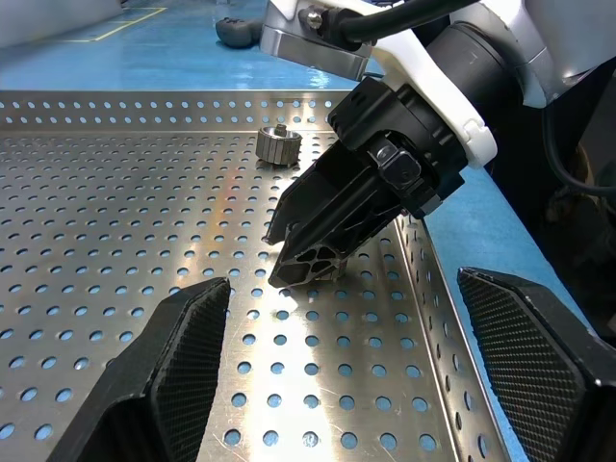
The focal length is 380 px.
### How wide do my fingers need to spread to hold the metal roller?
0.035 metres

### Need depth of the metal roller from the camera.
0.300 metres

